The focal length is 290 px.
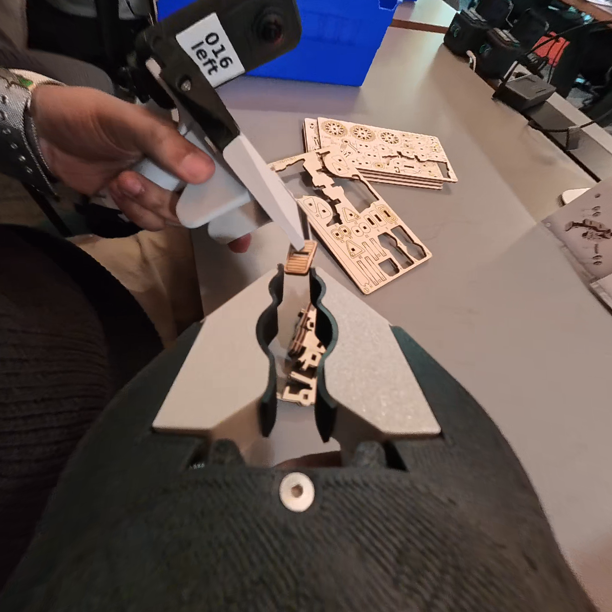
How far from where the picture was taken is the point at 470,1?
2290 mm

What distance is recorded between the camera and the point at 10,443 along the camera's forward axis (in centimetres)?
11.6

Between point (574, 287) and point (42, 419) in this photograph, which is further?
point (574, 287)

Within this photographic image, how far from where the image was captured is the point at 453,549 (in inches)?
1.81

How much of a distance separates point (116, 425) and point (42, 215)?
1.341 m

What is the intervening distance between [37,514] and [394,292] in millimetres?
254

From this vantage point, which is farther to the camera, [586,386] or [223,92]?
[223,92]

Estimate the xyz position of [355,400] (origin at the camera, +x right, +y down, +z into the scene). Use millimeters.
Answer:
(12, 23, 72)

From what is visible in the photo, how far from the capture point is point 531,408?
0.748 feet

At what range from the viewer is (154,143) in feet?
0.484

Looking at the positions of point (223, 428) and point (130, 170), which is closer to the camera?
point (223, 428)

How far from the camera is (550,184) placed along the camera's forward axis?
40.2cm

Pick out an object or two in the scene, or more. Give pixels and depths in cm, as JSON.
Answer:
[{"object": "cut-out parts sheet", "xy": [364, 232], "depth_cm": 27.3}, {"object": "blue bin", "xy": [325, 25], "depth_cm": 34.7}, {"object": "grey table", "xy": [473, 285], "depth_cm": 27.9}]

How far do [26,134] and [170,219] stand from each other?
91 mm

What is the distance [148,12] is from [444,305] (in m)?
1.082

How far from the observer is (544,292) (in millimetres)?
294

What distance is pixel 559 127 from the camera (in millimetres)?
500

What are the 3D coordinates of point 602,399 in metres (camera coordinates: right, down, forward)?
(0.241, 0.076, 0.245)
